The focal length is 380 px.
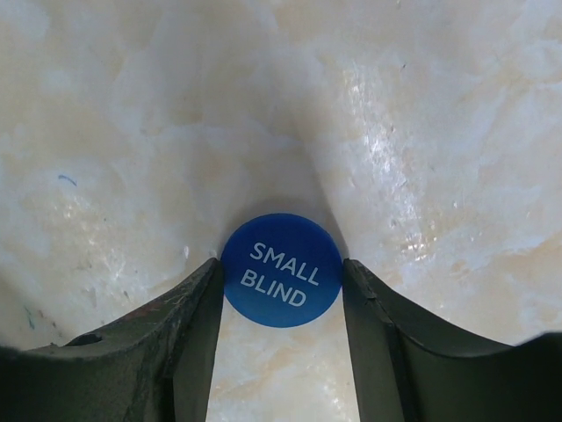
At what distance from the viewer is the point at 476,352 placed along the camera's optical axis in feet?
0.197

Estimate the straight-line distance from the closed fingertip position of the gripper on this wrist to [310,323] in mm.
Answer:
33

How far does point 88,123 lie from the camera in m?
0.135

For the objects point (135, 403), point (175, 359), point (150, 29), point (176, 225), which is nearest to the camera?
point (135, 403)

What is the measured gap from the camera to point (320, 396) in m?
0.176

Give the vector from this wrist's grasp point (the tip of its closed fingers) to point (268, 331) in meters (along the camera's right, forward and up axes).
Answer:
(-0.008, 0.015, -0.030)

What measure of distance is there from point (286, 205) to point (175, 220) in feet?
0.141

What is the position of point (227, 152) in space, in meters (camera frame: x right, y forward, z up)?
(-0.019, 0.139, 0.021)

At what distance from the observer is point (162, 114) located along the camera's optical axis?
134 millimetres

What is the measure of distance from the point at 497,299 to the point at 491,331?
1.7cm

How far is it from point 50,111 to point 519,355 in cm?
15.0

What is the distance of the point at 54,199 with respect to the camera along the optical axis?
0.472 feet

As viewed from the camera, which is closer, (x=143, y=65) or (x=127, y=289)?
(x=143, y=65)

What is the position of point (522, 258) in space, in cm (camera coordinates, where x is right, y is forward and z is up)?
(10.2, 15.4, -2.0)

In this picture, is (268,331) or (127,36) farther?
(268,331)

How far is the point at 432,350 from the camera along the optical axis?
0.061 metres

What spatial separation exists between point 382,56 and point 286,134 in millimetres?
42

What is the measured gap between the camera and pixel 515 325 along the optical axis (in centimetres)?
16.5

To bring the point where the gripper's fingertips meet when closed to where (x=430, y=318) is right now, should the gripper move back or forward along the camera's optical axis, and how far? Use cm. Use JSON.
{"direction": "back", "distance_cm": 6.3}

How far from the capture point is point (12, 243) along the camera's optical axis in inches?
5.89

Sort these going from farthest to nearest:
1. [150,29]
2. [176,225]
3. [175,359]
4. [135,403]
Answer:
[176,225] → [150,29] → [175,359] → [135,403]

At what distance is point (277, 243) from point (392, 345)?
74 millimetres

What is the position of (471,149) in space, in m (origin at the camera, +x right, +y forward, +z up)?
(0.072, 0.139, 0.023)

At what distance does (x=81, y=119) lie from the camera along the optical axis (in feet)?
0.442

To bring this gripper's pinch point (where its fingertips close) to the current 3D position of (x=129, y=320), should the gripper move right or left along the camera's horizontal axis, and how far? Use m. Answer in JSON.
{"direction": "left", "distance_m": 0.037}

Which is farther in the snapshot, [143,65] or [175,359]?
[143,65]

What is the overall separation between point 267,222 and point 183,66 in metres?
0.062
